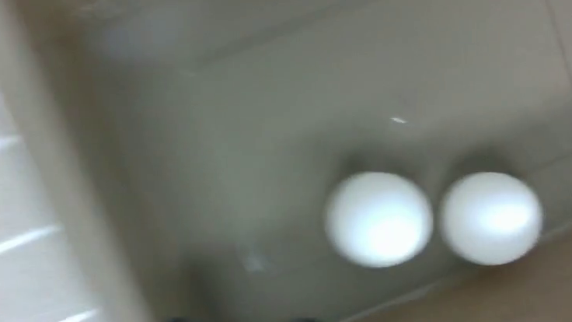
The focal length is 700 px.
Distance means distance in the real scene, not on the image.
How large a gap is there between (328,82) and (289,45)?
24mm

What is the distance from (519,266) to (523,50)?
0.103 metres

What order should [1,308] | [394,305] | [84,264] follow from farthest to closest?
[394,305]
[1,308]
[84,264]

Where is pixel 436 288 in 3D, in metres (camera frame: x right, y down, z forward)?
(0.070, 0.060, 0.334)

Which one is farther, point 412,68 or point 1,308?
point 412,68

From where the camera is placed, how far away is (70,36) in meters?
0.284

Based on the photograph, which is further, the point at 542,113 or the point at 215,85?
the point at 542,113

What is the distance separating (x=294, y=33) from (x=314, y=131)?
44mm

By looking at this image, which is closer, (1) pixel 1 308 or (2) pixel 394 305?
(1) pixel 1 308

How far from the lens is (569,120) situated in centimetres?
35.6

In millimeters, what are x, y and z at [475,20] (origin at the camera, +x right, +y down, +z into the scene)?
(88, -66, 343)

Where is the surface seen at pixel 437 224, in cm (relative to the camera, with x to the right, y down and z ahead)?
(7.1, 3.0, 33.7)

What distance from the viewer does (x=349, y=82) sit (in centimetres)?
32.4

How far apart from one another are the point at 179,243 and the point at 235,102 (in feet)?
0.220

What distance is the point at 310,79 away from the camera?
12.55 inches

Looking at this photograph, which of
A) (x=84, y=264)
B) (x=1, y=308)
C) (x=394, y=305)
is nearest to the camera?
(x=84, y=264)

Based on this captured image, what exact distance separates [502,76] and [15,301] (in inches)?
9.69

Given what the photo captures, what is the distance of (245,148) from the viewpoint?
0.311 metres

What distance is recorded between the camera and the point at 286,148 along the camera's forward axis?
31.7 centimetres

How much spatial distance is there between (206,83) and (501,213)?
0.137m

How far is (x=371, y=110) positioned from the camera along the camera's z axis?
32.8 cm

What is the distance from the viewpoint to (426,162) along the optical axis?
337mm

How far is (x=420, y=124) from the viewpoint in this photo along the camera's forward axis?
33.6 centimetres
